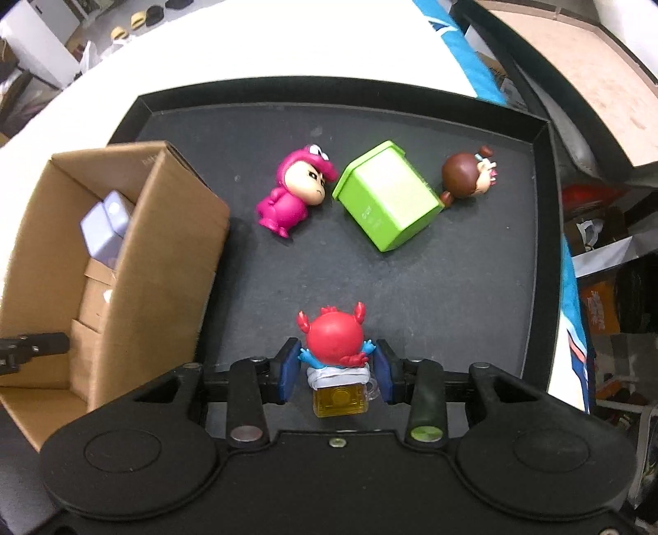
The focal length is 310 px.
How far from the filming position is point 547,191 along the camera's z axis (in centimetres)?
19.0

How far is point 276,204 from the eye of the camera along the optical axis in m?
0.196

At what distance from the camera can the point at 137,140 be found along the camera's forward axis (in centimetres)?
27.0

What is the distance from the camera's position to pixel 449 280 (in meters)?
0.202

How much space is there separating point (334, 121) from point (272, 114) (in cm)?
6.0

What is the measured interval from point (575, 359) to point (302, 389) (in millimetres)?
212

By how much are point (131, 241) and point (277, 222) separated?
0.099 m

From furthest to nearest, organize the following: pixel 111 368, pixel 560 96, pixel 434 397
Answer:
pixel 560 96 > pixel 111 368 > pixel 434 397

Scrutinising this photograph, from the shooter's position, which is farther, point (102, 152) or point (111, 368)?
point (102, 152)

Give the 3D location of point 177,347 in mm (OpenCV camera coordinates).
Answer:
(-100, 46, 168)

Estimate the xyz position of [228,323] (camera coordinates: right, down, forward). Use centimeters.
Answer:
(-7.8, 3.6, 20.7)

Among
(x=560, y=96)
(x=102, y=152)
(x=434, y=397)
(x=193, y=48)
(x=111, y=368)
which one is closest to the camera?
(x=434, y=397)

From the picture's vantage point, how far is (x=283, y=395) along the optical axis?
9.8cm

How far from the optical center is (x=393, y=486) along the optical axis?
0.043 metres

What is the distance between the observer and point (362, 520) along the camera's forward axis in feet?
0.119

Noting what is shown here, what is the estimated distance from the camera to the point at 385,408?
0.187m

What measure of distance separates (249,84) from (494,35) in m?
0.333

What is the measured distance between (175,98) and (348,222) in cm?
23.9

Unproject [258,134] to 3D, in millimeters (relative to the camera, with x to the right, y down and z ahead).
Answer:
(-70, -123, 245)

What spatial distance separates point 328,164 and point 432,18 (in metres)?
0.279

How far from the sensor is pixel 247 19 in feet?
0.985

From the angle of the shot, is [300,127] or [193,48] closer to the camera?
[300,127]
